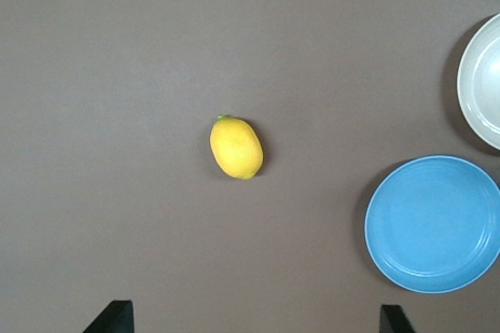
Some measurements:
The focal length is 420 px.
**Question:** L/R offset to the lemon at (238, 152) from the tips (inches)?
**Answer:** From here, 1.9 inches left.

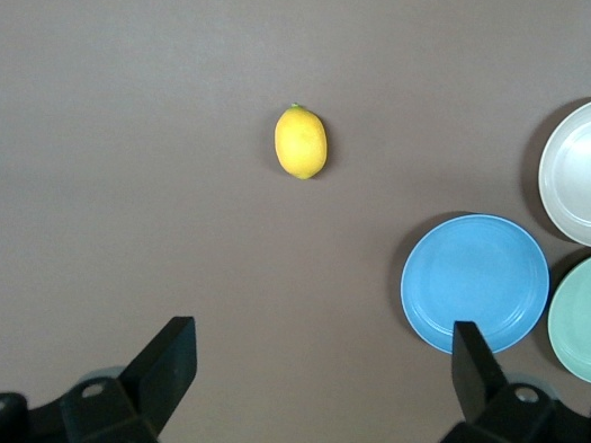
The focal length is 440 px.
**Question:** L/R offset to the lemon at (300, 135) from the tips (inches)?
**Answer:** From here, 2.1 inches left.

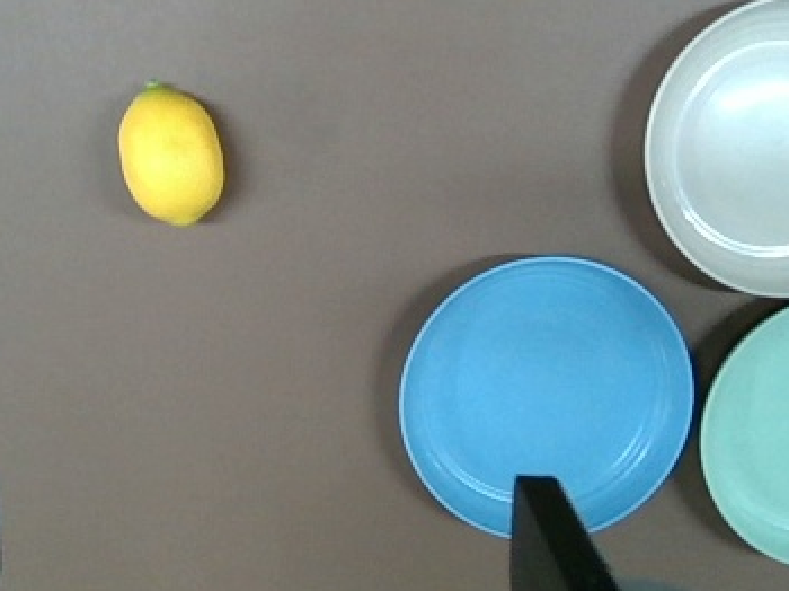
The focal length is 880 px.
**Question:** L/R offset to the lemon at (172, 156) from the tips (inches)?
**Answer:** From here, 2.9 inches left.

